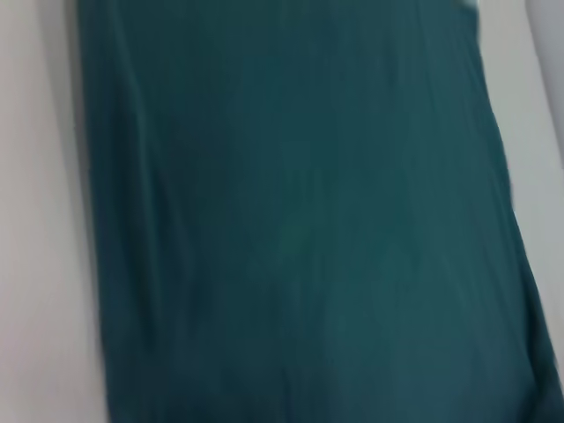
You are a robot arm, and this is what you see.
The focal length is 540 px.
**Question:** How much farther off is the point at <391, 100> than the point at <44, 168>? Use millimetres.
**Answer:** 232 millimeters

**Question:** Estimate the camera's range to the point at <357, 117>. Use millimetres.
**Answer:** 388 millimeters

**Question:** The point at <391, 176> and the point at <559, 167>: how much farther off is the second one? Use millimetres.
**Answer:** 402 millimeters

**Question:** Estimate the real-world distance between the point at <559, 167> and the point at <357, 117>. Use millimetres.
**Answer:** 553 millimeters

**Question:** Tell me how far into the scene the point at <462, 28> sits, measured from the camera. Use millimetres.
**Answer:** 623 millimeters

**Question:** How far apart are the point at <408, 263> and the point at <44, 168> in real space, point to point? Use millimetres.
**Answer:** 264 millimeters

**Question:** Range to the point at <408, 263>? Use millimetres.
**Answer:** 388 millimeters

